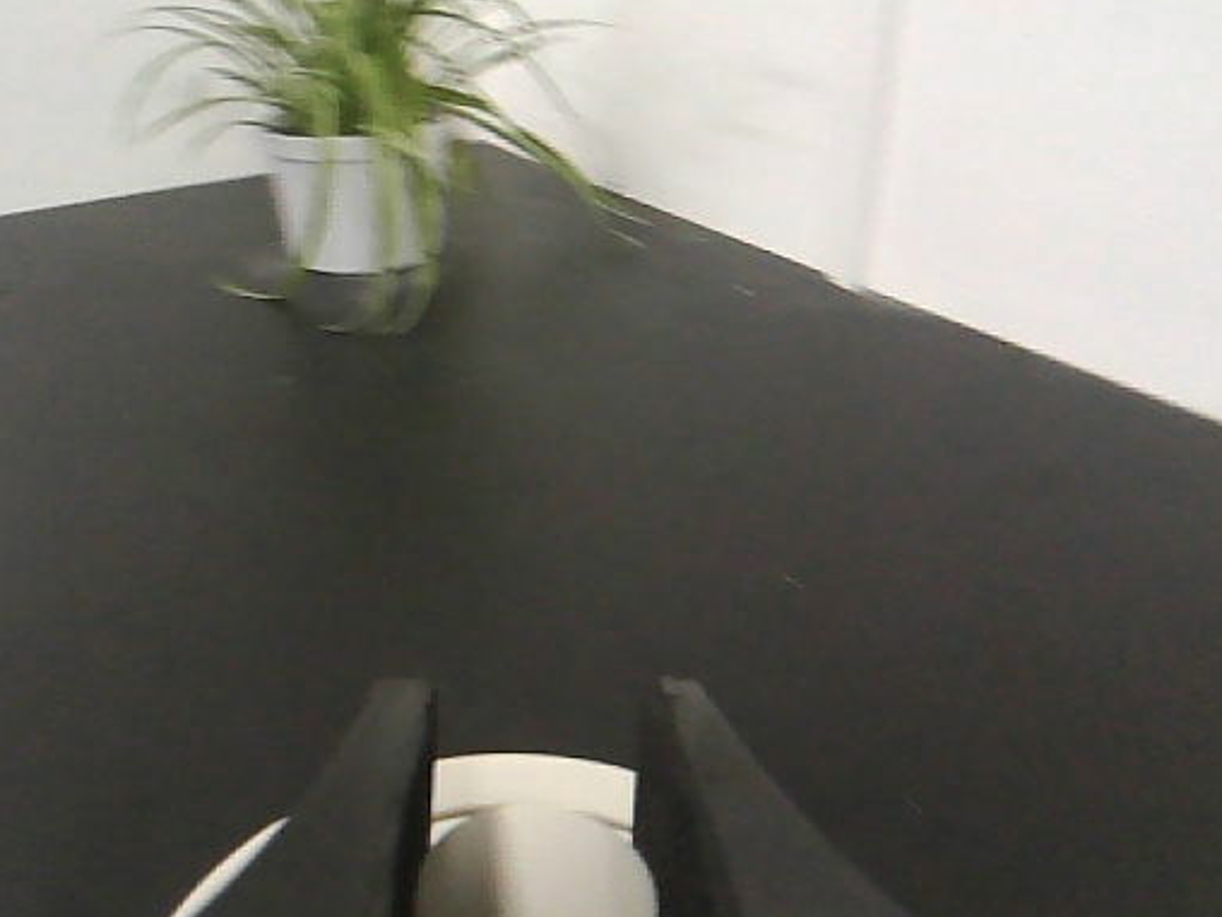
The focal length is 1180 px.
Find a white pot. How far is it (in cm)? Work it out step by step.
Location: (352, 237)
Edge pixels: (334, 139), (357, 272)
Apparent span = √((357 − 334)² + (272 − 139)²) = 135 px
Physical span ≈ 12.6 cm
Distance = focal length × physical span ÷ apparent span = 1180 × 12.6 ÷ 135 = 110.1 cm
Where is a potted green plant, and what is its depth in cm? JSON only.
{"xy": [357, 58], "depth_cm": 97.8}
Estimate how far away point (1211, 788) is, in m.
0.481
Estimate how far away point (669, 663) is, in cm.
56.7
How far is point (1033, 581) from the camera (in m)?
0.616
